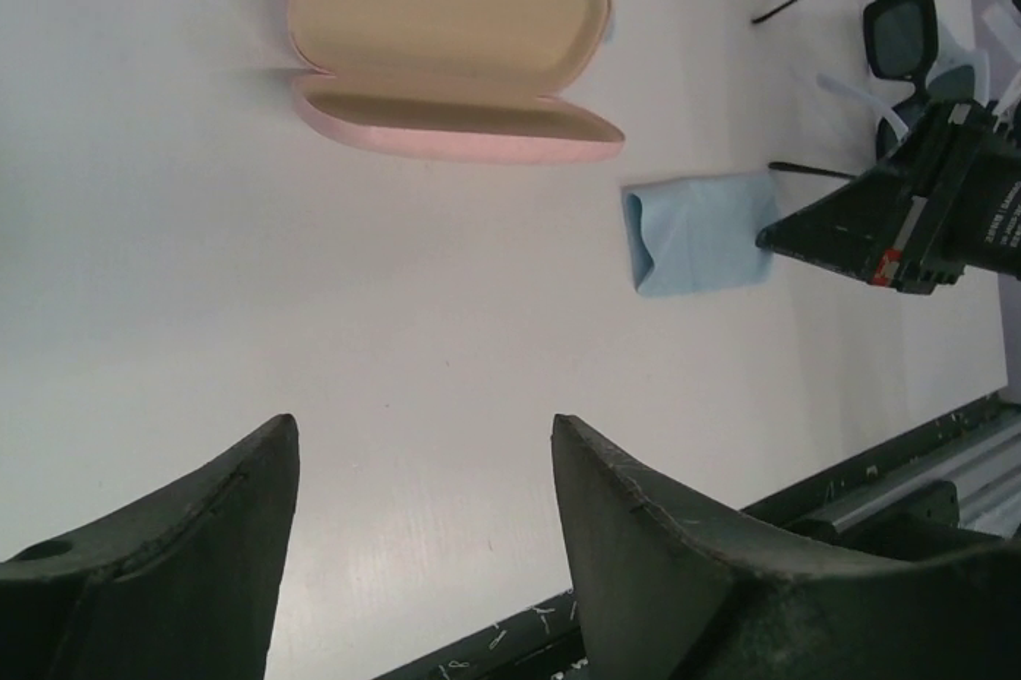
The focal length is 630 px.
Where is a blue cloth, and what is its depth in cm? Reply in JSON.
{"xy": [698, 218], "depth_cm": 39.5}
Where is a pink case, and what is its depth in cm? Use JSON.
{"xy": [443, 73], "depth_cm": 29.6}
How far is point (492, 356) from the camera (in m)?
0.32
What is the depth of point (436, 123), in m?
0.26
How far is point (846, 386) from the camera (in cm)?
47.4
